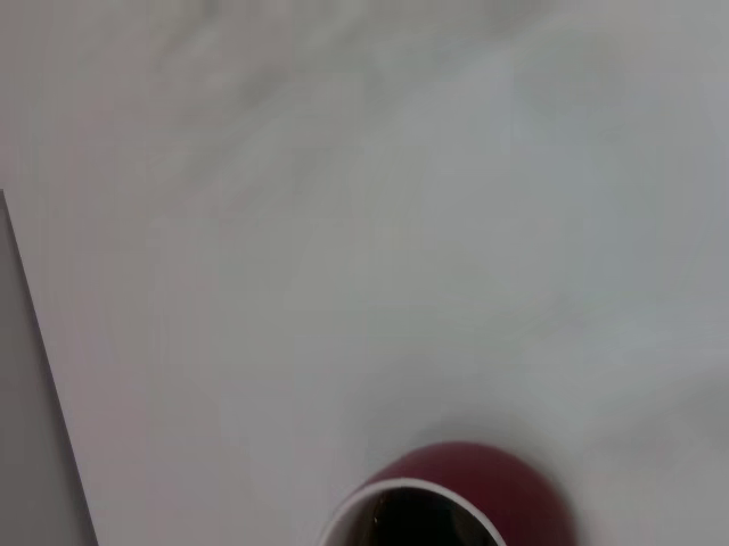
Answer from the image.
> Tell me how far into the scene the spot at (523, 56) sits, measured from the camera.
About 33.1 cm from the camera.
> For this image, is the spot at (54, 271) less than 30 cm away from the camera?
no
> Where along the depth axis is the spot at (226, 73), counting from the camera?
Close to 40.9 cm.
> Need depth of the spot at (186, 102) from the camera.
I'd say 41.9 cm.
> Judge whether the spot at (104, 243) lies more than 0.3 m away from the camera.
yes
